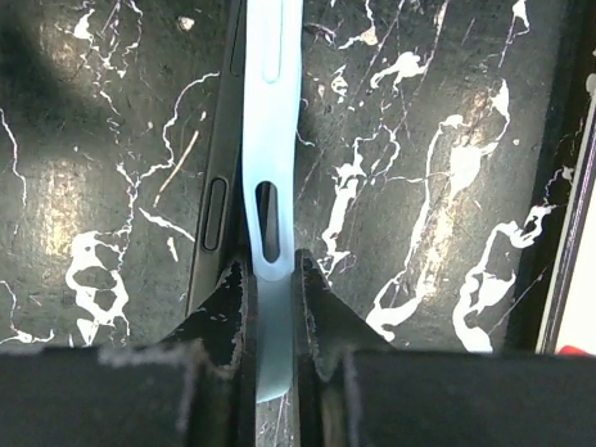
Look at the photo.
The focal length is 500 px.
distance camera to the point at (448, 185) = 20.8 cm
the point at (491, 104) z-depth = 19.7 cm
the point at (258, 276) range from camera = 11.7 cm
